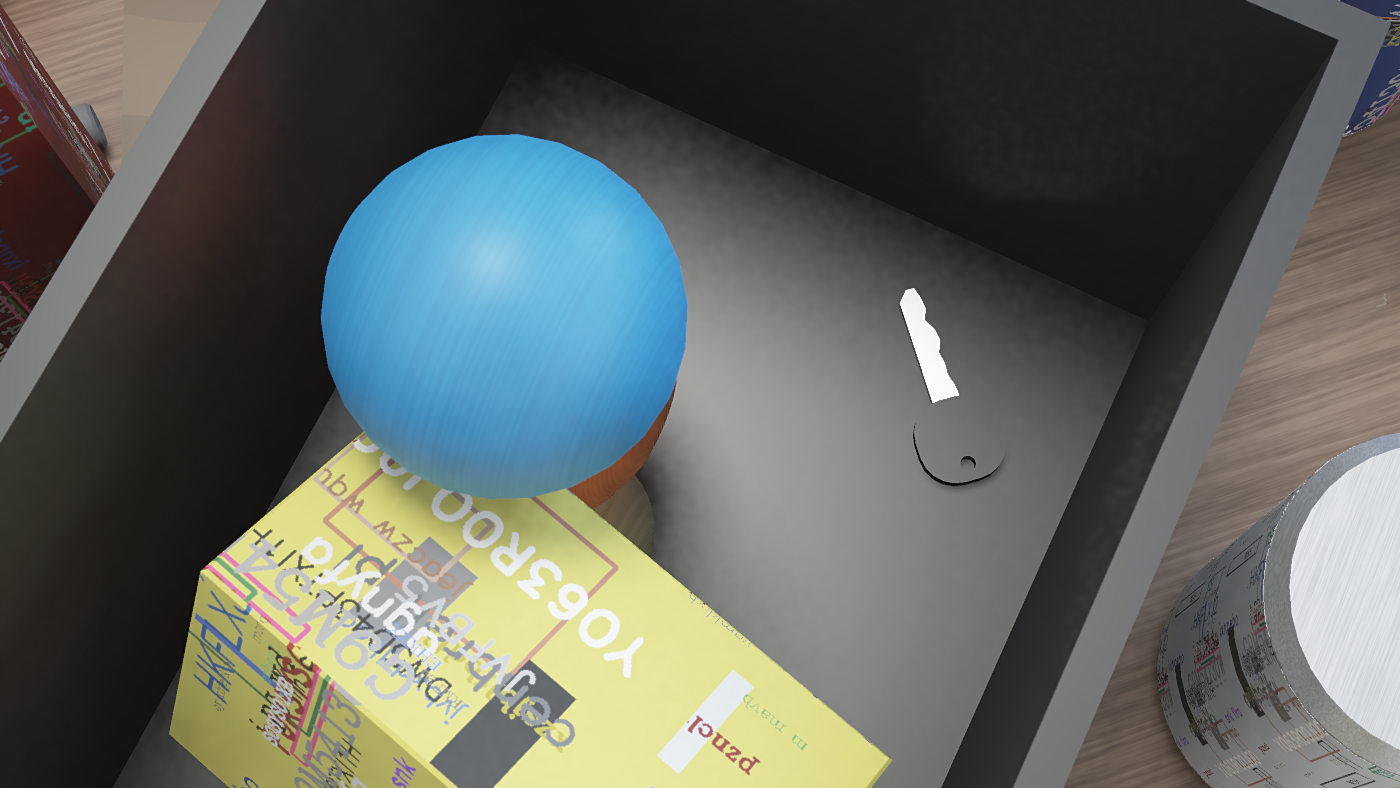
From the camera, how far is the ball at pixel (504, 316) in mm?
357 mm
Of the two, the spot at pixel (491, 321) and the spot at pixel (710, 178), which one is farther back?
The spot at pixel (710, 178)
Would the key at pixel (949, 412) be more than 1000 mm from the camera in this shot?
No
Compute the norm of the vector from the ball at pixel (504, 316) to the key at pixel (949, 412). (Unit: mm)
207 mm
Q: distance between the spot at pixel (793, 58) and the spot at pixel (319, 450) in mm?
159 mm
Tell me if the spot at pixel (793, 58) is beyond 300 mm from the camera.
Yes
